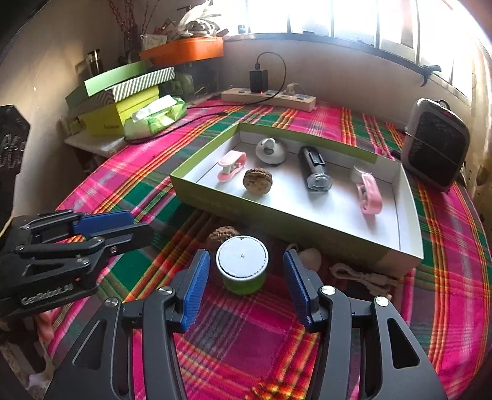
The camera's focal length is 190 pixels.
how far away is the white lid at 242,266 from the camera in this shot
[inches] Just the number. 4.5
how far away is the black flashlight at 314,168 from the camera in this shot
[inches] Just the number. 7.7
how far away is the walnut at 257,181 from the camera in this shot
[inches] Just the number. 7.4
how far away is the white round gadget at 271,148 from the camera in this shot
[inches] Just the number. 9.1
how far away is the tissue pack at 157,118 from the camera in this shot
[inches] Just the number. 13.0
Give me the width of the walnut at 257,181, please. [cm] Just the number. 2.9
